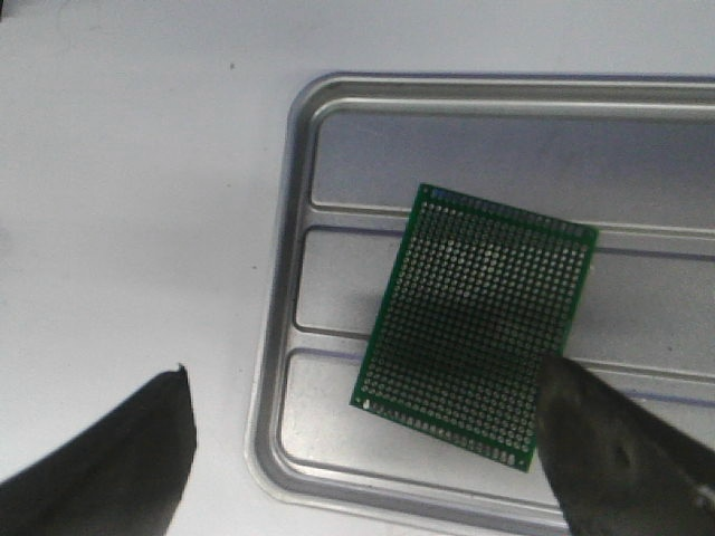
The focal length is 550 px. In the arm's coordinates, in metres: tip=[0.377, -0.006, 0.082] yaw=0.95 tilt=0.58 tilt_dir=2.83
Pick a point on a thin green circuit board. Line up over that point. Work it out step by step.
Thin green circuit board: pixel (485, 285)
Where the gripper would land: (407, 389)
Offset right in the picture ≈ 0.027 m
Offset up in the picture ≈ 0.034 m
Picture right, in the arm's axes = (cos(yaw), sin(yaw)) = (cos(0.95), sin(0.95)) = (0.582, 0.813)
Picture up, in the arm's axes = (-sin(yaw), cos(yaw)) = (-0.813, 0.582)
Move = offset right × picture right + offset up × picture up = 0.027 × (0.582, 0.813) + 0.034 × (-0.813, 0.582) = (-0.012, 0.042) m
Goal = tip + move = (0.377, -0.006) + (-0.012, 0.042) = (0.365, 0.036) m
Distance to move = √((-0.012)² + 0.042²) = 0.044 m
Lined up to begin with (within 0.02 m)? 0.044 ≥ 0.02, so no
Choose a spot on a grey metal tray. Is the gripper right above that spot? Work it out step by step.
Grey metal tray: pixel (615, 155)
Where the gripper would land: (407, 389)
Offset right in the picture ≈ 0.071 m
Offset up in the picture ≈ 0.076 m
Picture right, in the arm's axes = (cos(yaw), sin(yaw)) = (cos(0.95), sin(0.95)) = (0.582, 0.813)
Picture up, in the arm's axes = (-sin(yaw), cos(yaw)) = (-0.813, 0.582)
Move = offset right × picture right + offset up × picture up = 0.071 × (0.582, 0.813) + 0.076 × (-0.813, 0.582) = (-0.020, 0.102) m
Goal = tip + move = (0.377, -0.006) + (-0.020, 0.102) = (0.357, 0.096) m
Distance to move = √((-0.020)² + 0.102²) = 0.104 m
Lined up (within 0.02 m)? 0.104 ≥ 0.02, so no
